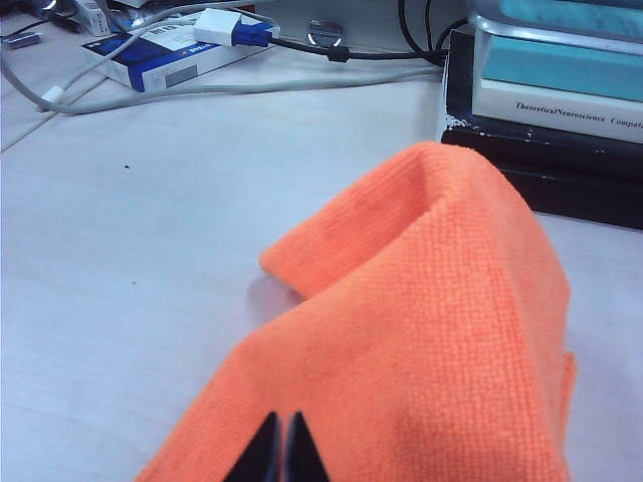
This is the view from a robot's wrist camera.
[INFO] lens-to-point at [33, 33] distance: 51.0 cm
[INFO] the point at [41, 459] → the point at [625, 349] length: 28.4 cm
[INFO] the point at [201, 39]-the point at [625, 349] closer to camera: the point at [625, 349]
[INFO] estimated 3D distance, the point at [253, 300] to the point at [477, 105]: 21.1 cm
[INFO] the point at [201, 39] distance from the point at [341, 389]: 43.0 cm
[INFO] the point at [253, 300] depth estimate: 25.5 cm
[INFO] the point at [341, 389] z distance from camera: 15.8 cm
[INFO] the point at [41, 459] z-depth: 18.7 cm
